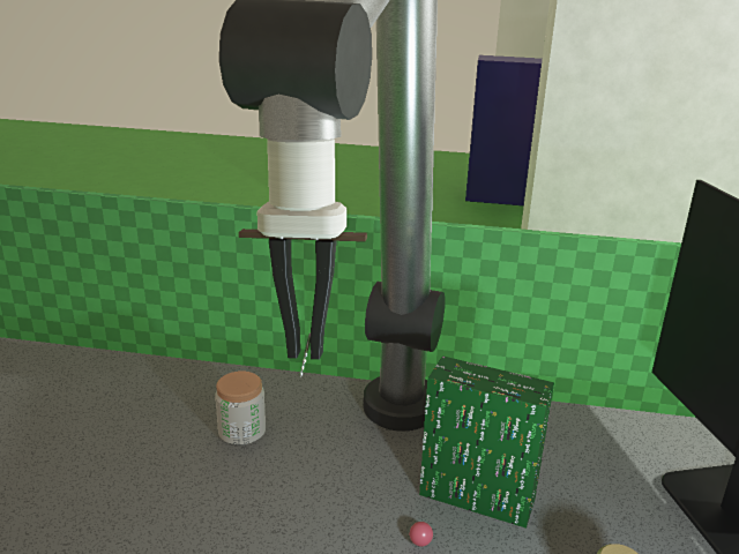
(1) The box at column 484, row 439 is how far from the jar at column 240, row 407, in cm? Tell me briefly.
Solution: Straight line: 38.4 cm.
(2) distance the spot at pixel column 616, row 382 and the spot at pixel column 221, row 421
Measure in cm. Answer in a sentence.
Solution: The distance is about 86.1 cm.
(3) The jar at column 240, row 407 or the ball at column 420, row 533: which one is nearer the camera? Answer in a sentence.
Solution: It looks like the ball is nearer.
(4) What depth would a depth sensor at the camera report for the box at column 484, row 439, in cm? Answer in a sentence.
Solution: The camera is 95.5 cm from the box at column 484, row 439.
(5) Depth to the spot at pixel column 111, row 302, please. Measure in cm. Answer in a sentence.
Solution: I'd estimate 165.3 cm.
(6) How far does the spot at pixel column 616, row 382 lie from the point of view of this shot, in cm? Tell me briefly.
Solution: About 151.5 cm.
